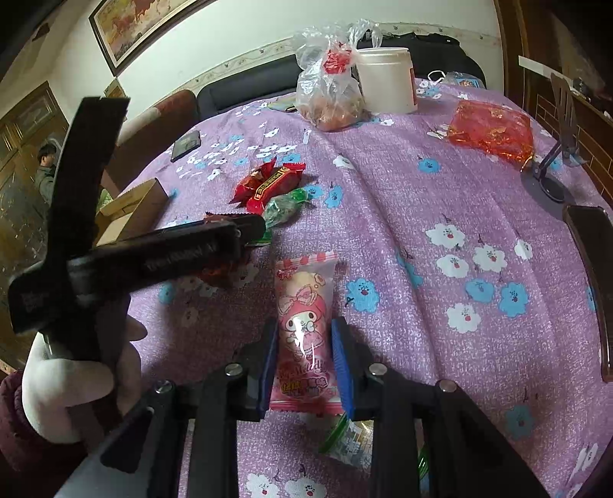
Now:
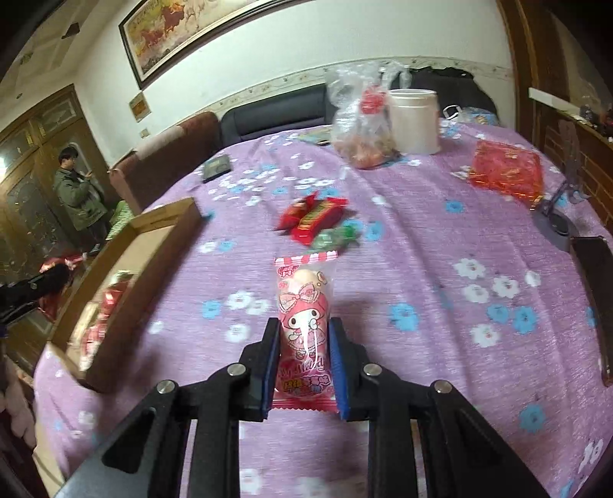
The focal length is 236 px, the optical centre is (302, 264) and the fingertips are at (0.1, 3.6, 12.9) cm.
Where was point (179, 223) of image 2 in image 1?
[141, 205]
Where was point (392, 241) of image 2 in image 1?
[353, 206]
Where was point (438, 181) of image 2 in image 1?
[413, 140]
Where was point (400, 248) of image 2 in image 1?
[361, 214]
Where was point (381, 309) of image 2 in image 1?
[337, 286]
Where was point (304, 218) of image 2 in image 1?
[260, 187]
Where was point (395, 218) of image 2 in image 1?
[357, 180]
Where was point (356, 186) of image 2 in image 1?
[318, 149]
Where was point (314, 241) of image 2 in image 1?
[265, 210]
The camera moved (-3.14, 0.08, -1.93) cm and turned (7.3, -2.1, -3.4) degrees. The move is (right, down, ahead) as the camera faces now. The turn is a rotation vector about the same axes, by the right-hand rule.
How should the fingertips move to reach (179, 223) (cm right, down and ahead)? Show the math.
Match in image 1: (141, 205)
Lens distortion: too large to triangulate
Depth by eye ≈ 29.3 cm
Right of the camera ≈ -17.1 cm
Down from the camera ≈ -5.8 cm
Offset = (right, down, depth) − fingertips = (-17.1, -5.8, 29.3) − (0.1, 3.6, 12.9) = (-17.2, -9.4, 16.4) cm
Between the fingers? no
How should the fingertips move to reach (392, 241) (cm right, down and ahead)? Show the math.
Match in image 1: (353, 206)
Lens distortion: too large to triangulate
Depth by eye ≈ 18.6 cm
Right of the camera ≈ 7.5 cm
Down from the camera ≈ -1.9 cm
Offset = (right, down, depth) − fingertips = (7.5, -1.9, 18.6) − (0.1, 3.6, 12.9) = (7.4, -5.5, 5.7) cm
Between the fingers? no
